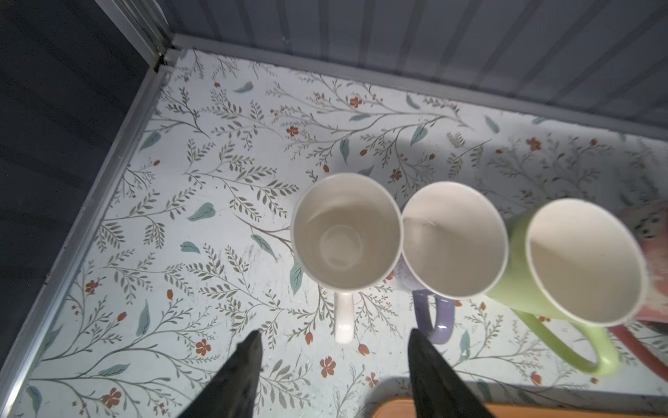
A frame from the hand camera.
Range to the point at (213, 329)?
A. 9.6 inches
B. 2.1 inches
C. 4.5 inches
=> A.
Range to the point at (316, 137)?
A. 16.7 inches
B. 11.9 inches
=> B.
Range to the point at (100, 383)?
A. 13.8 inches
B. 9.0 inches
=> B.
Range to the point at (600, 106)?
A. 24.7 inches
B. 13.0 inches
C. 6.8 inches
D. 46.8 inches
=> B.
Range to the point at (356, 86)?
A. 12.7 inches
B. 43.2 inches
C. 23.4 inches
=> A.
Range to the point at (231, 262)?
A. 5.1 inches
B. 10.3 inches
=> B.
